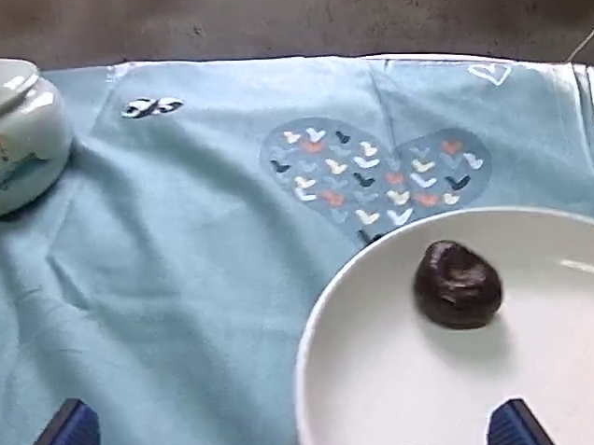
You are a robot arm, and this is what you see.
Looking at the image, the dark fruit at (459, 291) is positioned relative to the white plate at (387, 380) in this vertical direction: up.
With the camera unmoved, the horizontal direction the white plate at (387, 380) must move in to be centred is left.
